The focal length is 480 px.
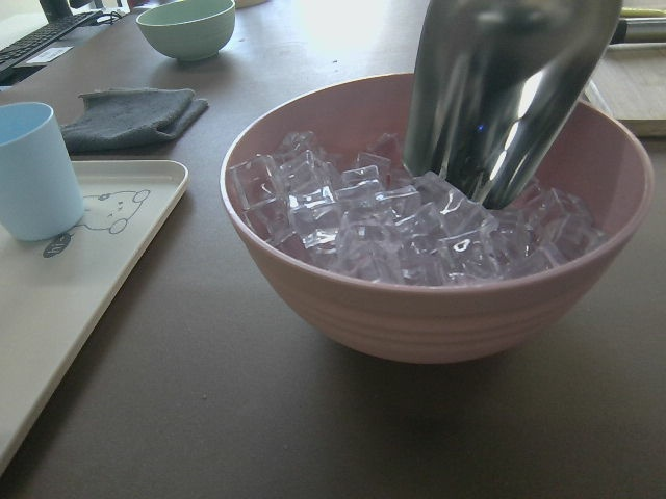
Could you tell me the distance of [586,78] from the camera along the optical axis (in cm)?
22.7

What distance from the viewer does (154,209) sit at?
39.0cm

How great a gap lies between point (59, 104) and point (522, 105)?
56.8 centimetres

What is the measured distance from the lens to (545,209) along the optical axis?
0.253 m

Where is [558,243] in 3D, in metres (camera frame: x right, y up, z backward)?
(0.106, 0.004, -0.229)

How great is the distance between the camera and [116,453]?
0.765ft

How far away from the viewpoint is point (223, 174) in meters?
0.235

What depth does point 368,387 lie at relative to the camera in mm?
249

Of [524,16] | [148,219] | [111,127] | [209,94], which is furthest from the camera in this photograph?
[209,94]

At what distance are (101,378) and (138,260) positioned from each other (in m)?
0.101

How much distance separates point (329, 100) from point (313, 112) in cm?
1.4

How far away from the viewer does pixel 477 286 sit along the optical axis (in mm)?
162

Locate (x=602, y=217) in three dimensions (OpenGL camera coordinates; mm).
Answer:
(131, 17, -235)

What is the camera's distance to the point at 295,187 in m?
0.269

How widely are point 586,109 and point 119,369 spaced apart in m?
0.290

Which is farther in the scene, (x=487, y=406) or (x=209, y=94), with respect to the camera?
(x=209, y=94)

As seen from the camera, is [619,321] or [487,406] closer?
[487,406]

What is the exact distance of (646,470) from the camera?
0.673 ft

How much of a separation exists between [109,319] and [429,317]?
0.715 ft

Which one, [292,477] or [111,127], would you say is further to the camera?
[111,127]

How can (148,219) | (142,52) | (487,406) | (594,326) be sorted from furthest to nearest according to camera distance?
(142,52), (148,219), (594,326), (487,406)

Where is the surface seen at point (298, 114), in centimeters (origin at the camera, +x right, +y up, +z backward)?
(-2.2, 8.5, -29.7)

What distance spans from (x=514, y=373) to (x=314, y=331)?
4.33 inches
